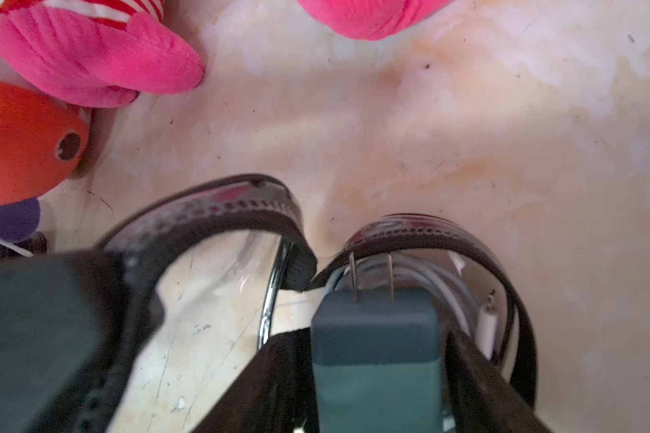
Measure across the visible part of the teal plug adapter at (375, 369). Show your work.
Real span ≈ 3.7 cm
Edges: (313, 372), (444, 367)
Span in pixels = √((444 − 313)² + (372 − 367)²) = 131 px
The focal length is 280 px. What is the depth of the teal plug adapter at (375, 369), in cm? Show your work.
Distance from the camera = focal length × real span ÷ span in pixels = 280 × 3.7 ÷ 131 = 7.9 cm
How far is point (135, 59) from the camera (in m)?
0.162
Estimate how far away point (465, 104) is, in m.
0.122
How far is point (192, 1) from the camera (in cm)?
20.7
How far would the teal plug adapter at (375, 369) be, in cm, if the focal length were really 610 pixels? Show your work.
Distance from the camera = focal length × real span ÷ span in pixels = 610 × 3.7 ÷ 131 = 17.2 cm
